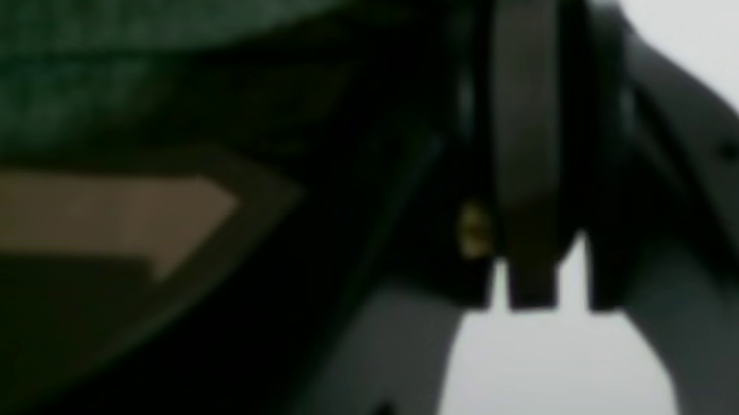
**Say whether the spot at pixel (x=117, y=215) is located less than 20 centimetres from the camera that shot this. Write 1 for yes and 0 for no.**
1

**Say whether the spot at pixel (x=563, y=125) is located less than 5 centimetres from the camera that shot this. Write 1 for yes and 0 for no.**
0

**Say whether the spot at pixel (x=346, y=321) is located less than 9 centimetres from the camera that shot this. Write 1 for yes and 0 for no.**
1

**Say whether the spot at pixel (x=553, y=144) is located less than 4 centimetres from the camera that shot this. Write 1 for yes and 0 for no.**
0

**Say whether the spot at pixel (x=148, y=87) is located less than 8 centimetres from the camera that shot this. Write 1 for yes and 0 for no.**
0

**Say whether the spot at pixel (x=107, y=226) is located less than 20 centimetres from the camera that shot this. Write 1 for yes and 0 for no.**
1

